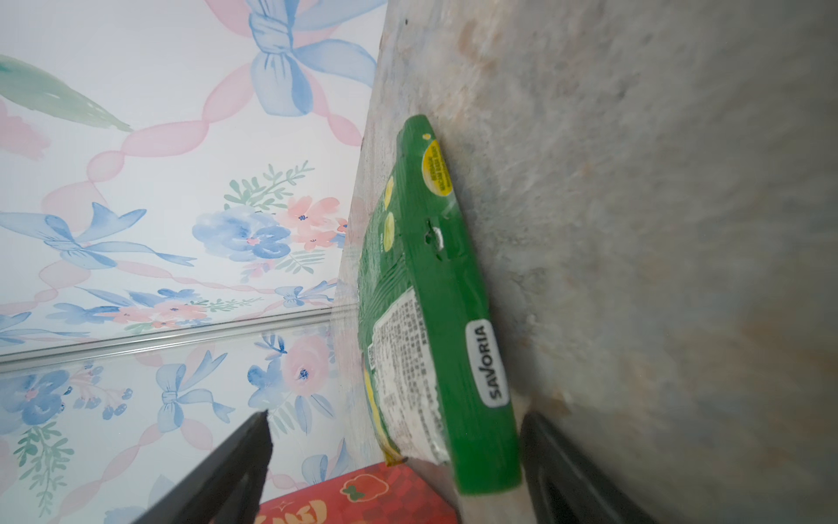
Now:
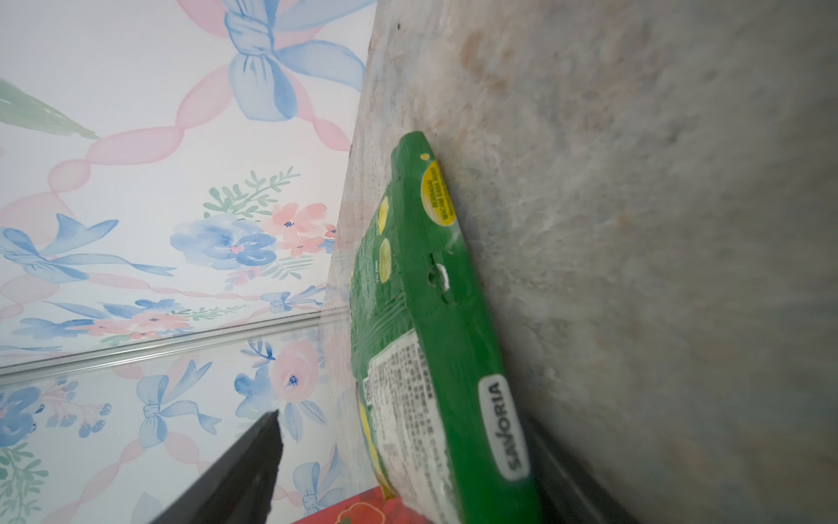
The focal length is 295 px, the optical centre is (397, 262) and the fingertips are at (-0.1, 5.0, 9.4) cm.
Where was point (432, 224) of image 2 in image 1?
[431, 194]
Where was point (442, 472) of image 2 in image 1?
[432, 406]
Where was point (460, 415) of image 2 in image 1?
[449, 354]
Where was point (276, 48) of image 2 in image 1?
[294, 46]
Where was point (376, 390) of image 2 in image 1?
[378, 349]
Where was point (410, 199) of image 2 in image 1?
[411, 173]
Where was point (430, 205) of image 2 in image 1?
[430, 178]
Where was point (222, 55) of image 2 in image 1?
[246, 53]
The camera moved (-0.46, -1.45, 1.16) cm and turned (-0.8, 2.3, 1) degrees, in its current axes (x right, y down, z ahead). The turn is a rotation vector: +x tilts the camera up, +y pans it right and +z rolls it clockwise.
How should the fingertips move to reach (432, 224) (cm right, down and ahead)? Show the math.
Same point in image 1: (431, 194)
Lens distortion: small, but non-square pixels can throw off triangulation
Depth ≈ 10.7 cm
Right of the camera = (x − centre x) × depth ÷ focal length = (432 − 397) × 10.7 ÷ 295 = 1.3 cm
Down from the camera = (y − centre y) × depth ÷ focal length = (224 − 262) × 10.7 ÷ 295 = -1.4 cm
From the fingertips = (right, down, depth) − fingertips = (1.3, -1.4, 10.7) − (-0.1, 5.0, 9.4) = (1.4, -6.4, 1.3) cm
Between the fingers? no
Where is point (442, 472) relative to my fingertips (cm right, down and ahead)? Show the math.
Same point in image 1: (432, 406)
Lens distortion: small
Corrected for the turn = (432, 406) rotated by (0.8, -2.3, -1) degrees = (422, 400)
Disparity in y = 400 − 472 = -72 px
Pixels from centre = 400 − 262 = 138 px
Depth = (focal length × move down − pixels from centre × move ahead) ÷ disparity = (295 × (-1.45) − 138 × 1.16) ÷ (-72) = (-427.75 − 160.08) ÷ (-72) = -587.83 ÷ (-72) = 8.2 cm
Right of the camera ≈ 1.3 cm
Down from the camera ≈ 5.5 cm
From the fingertips = (right, down, depth) − fingertips = (1.3, 5.5, 8.2) − (-0.1, 5.0, 9.4) = (1.4, 0.5, -1.2) cm
Between the fingers? yes
